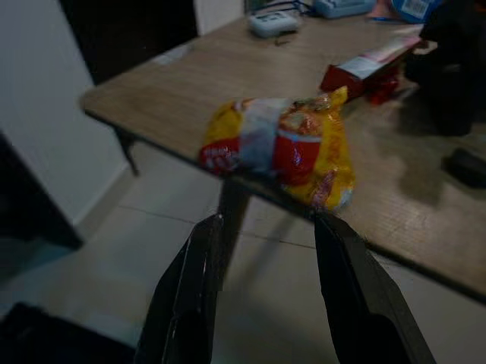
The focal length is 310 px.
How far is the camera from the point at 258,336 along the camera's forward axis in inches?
32.25

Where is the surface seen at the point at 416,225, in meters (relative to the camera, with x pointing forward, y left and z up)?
(0.186, -0.105, -0.028)

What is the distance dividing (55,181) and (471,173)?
40.00 inches

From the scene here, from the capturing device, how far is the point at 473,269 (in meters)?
0.165

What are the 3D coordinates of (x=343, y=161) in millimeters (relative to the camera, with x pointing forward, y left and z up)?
(189, -62, 11)

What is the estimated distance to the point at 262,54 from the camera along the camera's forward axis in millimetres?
395

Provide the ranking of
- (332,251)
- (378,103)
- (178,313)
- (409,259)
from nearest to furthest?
1. (178,313)
2. (332,251)
3. (409,259)
4. (378,103)

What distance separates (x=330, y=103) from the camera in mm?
207

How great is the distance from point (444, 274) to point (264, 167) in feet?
0.385

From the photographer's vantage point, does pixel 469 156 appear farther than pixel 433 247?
Yes

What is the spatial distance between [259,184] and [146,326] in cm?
15.3

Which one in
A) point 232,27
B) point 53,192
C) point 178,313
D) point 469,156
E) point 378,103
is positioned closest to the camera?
point 178,313

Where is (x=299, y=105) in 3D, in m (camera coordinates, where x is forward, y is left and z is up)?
(0.199, -0.037, 0.048)

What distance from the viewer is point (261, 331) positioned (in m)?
0.827

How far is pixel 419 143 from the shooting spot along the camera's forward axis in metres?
0.242

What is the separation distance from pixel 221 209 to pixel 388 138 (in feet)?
0.870

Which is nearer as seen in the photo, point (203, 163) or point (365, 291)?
point (365, 291)

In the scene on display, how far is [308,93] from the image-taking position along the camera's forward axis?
0.313 m

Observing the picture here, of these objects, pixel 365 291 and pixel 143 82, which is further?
pixel 143 82

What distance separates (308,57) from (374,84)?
0.378 ft

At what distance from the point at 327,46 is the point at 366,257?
0.392m

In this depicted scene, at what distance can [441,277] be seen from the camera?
16.4 centimetres

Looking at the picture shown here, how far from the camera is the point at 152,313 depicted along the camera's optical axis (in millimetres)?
69
